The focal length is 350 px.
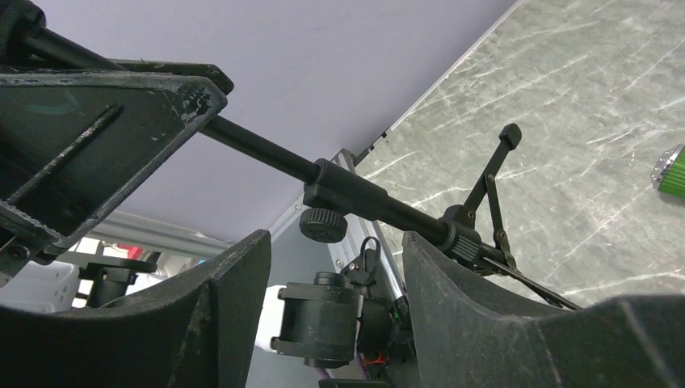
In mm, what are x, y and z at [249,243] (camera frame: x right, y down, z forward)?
(-34, 18, 121)

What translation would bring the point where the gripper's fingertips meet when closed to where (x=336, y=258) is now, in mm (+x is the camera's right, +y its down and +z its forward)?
(-13, 82, 387)

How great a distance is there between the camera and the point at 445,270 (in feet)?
0.311

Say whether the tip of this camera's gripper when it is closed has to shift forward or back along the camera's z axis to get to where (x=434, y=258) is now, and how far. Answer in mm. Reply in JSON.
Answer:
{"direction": "back", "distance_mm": 43}

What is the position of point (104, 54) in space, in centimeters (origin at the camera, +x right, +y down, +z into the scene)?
(-28.3, -15.9, 40.2)

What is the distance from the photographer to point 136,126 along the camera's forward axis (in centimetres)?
12.9

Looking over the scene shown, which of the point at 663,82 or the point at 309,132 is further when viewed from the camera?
the point at 309,132

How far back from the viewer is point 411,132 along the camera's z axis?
51.4 centimetres

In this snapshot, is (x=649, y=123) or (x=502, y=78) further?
(x=502, y=78)

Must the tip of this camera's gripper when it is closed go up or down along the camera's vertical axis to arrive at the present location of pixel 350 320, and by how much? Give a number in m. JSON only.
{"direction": "down", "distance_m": 0.105}

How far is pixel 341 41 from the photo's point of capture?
0.468 m

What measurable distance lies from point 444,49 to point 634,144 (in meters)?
0.285

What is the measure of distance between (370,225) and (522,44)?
0.304m

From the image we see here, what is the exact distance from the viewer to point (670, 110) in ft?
0.990

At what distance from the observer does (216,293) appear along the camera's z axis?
0.280 ft

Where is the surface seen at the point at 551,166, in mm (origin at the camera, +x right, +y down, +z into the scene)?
(208, -26, 357)

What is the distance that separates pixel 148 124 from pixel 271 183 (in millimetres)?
495

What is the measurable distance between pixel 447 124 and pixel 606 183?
20.1 cm

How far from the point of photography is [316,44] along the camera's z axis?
0.462 m

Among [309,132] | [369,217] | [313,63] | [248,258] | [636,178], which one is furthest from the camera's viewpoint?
[309,132]

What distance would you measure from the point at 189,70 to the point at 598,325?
0.145 meters

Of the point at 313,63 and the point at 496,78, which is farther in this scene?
the point at 313,63

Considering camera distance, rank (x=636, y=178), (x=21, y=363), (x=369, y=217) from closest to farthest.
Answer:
1. (x=21, y=363)
2. (x=369, y=217)
3. (x=636, y=178)

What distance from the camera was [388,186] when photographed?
511mm

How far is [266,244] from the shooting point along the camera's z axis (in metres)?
0.135

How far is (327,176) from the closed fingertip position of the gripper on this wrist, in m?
0.029

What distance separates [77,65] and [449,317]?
0.485ft
